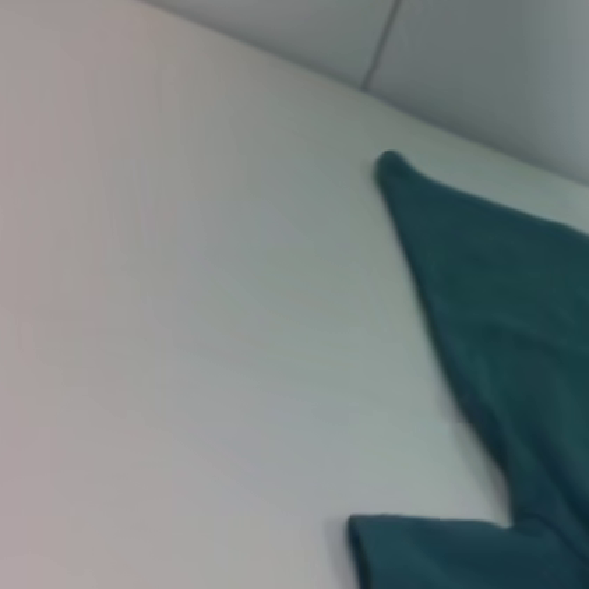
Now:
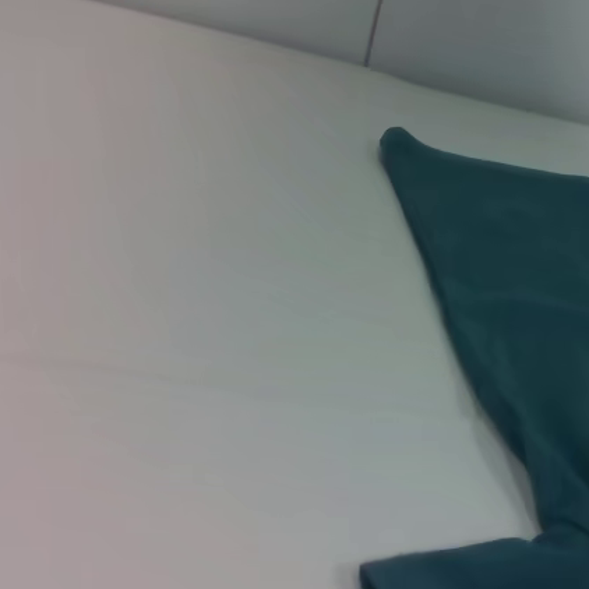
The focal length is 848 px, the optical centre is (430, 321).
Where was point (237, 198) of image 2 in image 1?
[245, 193]
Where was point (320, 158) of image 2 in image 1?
[322, 169]
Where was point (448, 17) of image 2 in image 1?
[451, 59]
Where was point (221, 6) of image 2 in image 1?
[236, 16]
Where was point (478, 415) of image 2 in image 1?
[459, 416]
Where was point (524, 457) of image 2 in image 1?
[499, 457]
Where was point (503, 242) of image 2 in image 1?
[487, 269]
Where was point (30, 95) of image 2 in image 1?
[53, 69]
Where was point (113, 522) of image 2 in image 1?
[128, 458]
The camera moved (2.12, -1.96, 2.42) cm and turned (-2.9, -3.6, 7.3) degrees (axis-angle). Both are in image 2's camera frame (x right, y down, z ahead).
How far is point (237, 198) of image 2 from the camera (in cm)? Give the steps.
Same point in image 1: (245, 193)
Lens distortion: small
With the camera's turn undone = (245, 193) rotated by (2.9, 3.6, -7.3) degrees = (281, 172)
Shift in x = 281 - 237 = 44 px
Pixels from centre = 281 - 430 = -149 px
Depth = (focal length · move right - pixels from centre · move ahead) / shift = (848 · 2.12 - (-149) · 2.42) / 44 = (1797.76 - (-360.58)) / 44 = 2158.34 / 44 = 49.1 cm
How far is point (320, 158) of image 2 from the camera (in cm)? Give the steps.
Same point in image 1: (322, 169)
Lens distortion: small
With the camera's turn undone = (322, 169) rotated by (2.9, 3.6, -7.3) degrees = (354, 137)
Shift in x = 354 - 320 = 34 px
Pixels from centre = 354 - 430 = -76 px
Depth = (focal length · move right - pixels from centre · move ahead) / shift = (848 · 2.12 - (-76) · 2.42) / 34 = (1797.76 - (-183.92)) / 34 = 1981.68 / 34 = 58.3 cm
